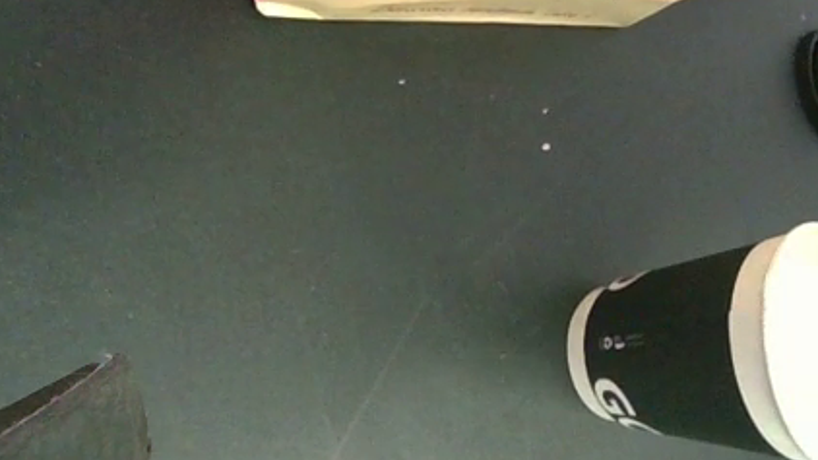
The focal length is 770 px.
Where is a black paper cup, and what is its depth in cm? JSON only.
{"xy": [731, 346], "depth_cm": 25.7}
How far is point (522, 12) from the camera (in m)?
0.339
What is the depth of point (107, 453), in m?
0.087
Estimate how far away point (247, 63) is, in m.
0.274
